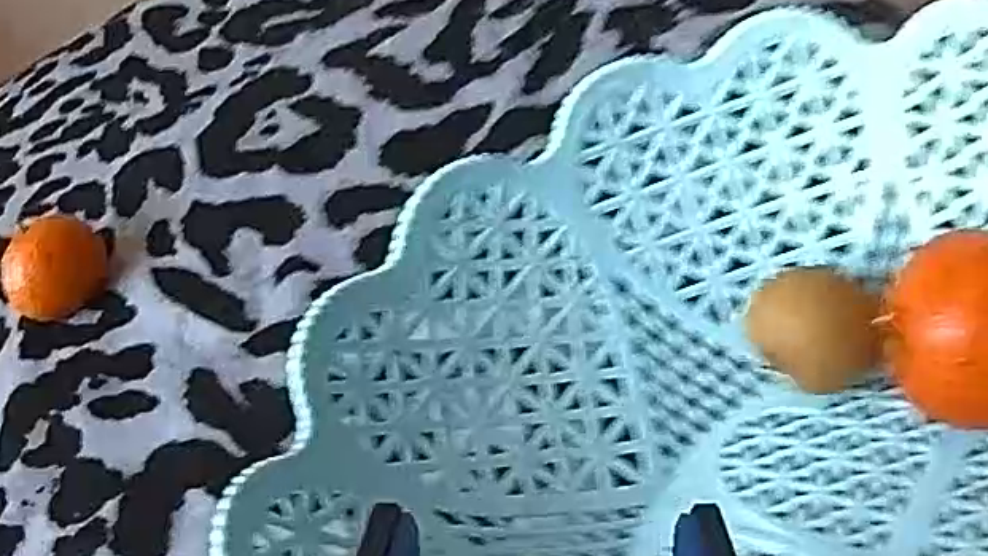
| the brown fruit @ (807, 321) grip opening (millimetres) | 28 |
